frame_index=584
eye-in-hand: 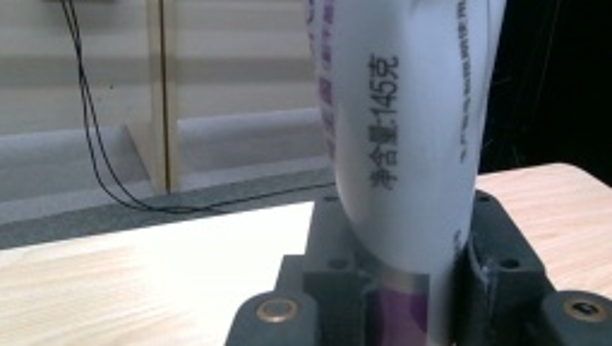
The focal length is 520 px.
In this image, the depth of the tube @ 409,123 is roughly 7.0 centimetres.
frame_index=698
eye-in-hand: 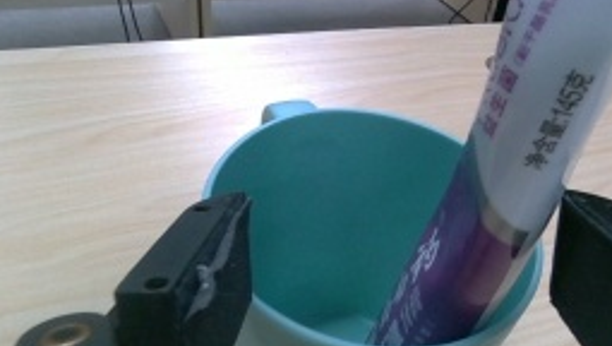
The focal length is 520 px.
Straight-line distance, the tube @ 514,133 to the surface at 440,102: 30.6 centimetres.
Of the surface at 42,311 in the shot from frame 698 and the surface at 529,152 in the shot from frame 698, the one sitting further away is the surface at 42,311 in the shot from frame 698.
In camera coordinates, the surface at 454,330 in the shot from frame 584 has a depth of 8.7 centimetres.
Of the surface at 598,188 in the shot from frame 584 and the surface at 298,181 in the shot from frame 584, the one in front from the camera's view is the surface at 598,188 in the shot from frame 584.
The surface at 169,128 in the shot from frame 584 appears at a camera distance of 145.9 centimetres.
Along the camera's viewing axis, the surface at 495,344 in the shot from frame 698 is 11.2 centimetres out.
